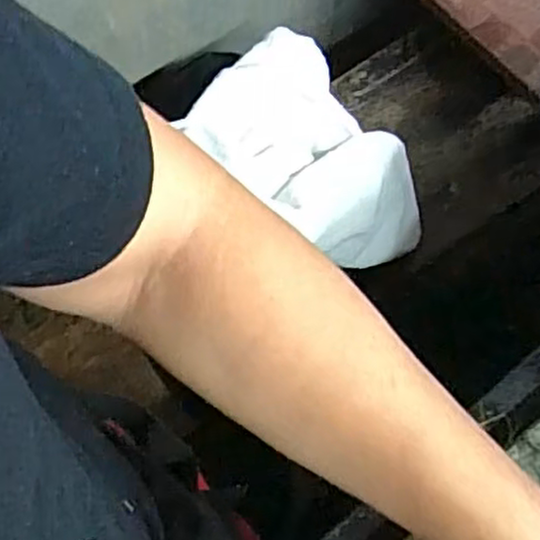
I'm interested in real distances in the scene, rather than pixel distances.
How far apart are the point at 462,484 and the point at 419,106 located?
61.7cm

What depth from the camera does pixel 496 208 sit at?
79.3 cm

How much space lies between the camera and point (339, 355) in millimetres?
275

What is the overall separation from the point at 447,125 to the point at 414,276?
0.179 m

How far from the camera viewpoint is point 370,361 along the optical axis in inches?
10.94

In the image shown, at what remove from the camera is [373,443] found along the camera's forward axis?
27.8cm

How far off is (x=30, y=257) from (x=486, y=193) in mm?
661

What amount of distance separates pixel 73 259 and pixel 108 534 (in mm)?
129

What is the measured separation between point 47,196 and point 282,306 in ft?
0.328

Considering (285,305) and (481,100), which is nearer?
(285,305)

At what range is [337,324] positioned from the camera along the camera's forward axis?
0.276 metres

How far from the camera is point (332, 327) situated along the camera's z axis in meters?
0.275

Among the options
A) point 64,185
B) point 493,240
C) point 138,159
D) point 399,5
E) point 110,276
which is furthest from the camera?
point 399,5

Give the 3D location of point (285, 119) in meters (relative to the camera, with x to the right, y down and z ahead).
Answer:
(0.014, -0.137, 0.656)

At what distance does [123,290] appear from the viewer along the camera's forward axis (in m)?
0.277

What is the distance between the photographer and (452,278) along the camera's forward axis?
786 millimetres

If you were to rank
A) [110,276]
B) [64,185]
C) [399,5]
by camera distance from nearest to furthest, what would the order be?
[64,185]
[110,276]
[399,5]

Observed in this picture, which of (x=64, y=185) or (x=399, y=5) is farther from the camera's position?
(x=399, y=5)

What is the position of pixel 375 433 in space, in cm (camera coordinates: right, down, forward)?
(3.9, 6.1, 27.7)

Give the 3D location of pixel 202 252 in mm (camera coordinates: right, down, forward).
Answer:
(-25, -7, 268)

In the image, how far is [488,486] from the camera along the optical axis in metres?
0.279

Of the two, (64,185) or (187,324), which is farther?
(187,324)

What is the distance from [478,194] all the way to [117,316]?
0.590 meters
